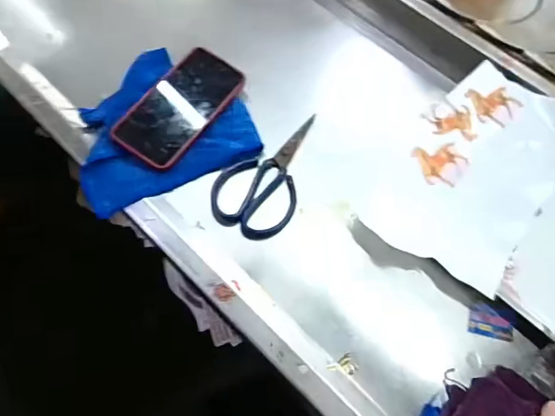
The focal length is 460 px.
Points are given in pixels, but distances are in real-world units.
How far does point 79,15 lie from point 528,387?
39.47 inches

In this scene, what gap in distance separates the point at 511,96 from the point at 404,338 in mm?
467

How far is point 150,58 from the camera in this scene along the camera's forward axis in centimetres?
57.7

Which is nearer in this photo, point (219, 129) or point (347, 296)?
point (219, 129)

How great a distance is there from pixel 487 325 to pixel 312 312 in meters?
0.51

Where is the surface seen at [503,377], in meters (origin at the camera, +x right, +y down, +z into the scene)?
(0.212, 0.159, 0.429)

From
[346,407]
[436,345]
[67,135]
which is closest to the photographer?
[346,407]

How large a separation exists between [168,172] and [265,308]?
0.20 meters

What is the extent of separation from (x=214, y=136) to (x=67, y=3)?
61.8 centimetres

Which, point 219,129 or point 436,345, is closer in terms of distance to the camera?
point 219,129

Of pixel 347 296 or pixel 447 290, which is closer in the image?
pixel 447 290

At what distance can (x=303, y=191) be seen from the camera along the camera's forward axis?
93.8 cm

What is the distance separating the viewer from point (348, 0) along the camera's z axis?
2.350 feet

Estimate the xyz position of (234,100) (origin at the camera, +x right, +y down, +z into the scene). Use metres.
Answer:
(-0.052, -0.131, 0.563)

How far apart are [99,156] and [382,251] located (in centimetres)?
32.6

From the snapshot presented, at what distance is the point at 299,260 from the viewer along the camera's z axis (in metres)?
0.96

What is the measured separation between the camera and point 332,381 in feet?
1.41

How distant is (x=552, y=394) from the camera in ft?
1.39

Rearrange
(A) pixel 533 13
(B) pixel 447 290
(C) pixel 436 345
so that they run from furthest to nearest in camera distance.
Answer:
1. (C) pixel 436 345
2. (A) pixel 533 13
3. (B) pixel 447 290

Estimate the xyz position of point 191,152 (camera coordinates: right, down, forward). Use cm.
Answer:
(-10.1, -6.5, 54.1)

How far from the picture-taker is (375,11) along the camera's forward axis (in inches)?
27.39

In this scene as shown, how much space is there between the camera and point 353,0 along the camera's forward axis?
0.71 meters

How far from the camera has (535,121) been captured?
56.2 cm
